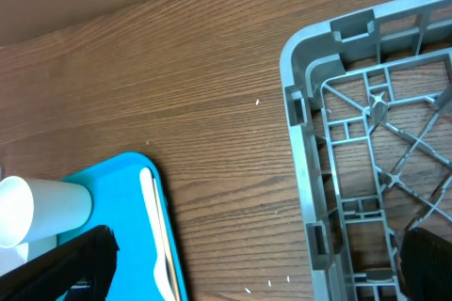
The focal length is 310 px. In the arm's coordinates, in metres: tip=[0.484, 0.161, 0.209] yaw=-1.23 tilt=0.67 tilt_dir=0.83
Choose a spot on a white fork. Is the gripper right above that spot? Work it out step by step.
White fork: at (161, 277)
Where the gripper would land: (319, 208)
Error right in the picture ≈ -0.187 m
Error up in the picture ≈ -0.088 m
Picture right, in the arm's axes = (cos(yaw), sin(yaw)) = (cos(-1.23), sin(-1.23)) = (0.334, -0.942)
Picture up, in the arm's axes = (-sin(yaw), cos(yaw)) = (0.942, 0.334)
Move = error right · picture right + error up · picture up = -0.187 · (0.334, -0.942) + (-0.088) · (0.942, 0.334) = (-0.145, 0.147) m
New position = tip + move = (0.484, 0.161) + (-0.145, 0.147) = (0.339, 0.308) m
Length of the move = √((-0.145)² + 0.147²) = 0.206 m
Lined up (within 0.02 m)? 0.206 ≥ 0.02, so no
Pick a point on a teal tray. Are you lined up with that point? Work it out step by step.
Teal tray: at (111, 179)
Where the gripper would land: (319, 208)
Error right in the picture ≈ -0.284 m
Error up in the picture ≈ 0.017 m
Picture right, in the arm's axes = (cos(yaw), sin(yaw)) = (cos(-1.23), sin(-1.23)) = (0.334, -0.942)
Picture up, in the arm's axes = (-sin(yaw), cos(yaw)) = (0.942, 0.334)
Move = error right · picture right + error up · picture up = -0.284 · (0.334, -0.942) + 0.017 · (0.942, 0.334) = (-0.079, 0.273) m
New position = tip + move = (0.484, 0.161) + (-0.079, 0.273) = (0.405, 0.434) m
Length of the move = √((-0.079)² + 0.273²) = 0.284 m
Lined up (within 0.02 m)? 0.284 ≥ 0.02, so no
